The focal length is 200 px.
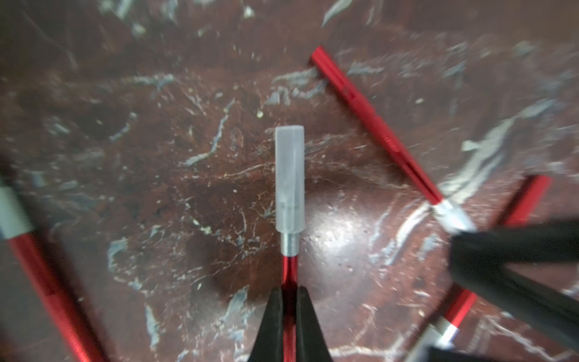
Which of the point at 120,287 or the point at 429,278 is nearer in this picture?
the point at 120,287

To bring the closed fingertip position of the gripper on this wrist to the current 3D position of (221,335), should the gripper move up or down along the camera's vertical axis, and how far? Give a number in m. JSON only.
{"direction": "down", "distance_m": 0.027}

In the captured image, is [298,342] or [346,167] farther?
[346,167]

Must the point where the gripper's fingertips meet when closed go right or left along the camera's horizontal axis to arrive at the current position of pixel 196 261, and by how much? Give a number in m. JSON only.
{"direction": "left", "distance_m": 0.047}

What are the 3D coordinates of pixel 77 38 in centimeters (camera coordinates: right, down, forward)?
(-8.9, -5.7, 8.5)

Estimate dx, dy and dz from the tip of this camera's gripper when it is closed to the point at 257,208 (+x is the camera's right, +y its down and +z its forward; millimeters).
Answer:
(-16, -37, 8)

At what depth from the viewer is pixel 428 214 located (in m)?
0.115

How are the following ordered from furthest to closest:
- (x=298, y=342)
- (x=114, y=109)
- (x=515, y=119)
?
(x=515, y=119) → (x=114, y=109) → (x=298, y=342)

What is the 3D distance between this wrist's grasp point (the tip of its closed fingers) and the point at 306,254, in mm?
22

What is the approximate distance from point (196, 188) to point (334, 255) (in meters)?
0.079

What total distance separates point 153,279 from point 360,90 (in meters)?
0.137

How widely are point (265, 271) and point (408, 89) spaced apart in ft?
0.382

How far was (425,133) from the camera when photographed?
0.358ft

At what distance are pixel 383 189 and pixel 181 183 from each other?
0.104 metres

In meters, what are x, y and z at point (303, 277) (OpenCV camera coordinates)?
(0.009, 0.050, 0.110)

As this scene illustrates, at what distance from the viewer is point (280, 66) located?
96 mm

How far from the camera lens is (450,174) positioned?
0.373ft

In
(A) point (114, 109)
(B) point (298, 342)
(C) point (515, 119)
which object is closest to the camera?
(B) point (298, 342)

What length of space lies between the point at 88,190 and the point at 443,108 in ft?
0.594

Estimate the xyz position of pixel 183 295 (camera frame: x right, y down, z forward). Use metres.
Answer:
(-0.054, 0.055, 0.104)

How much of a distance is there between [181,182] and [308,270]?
0.078 m

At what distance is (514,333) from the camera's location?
0.133 meters

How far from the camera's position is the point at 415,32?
10.2cm

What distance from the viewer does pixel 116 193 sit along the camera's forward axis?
0.094 meters

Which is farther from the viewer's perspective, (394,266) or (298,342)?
(394,266)

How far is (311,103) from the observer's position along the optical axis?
0.100 meters

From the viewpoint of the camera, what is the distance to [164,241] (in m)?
0.099
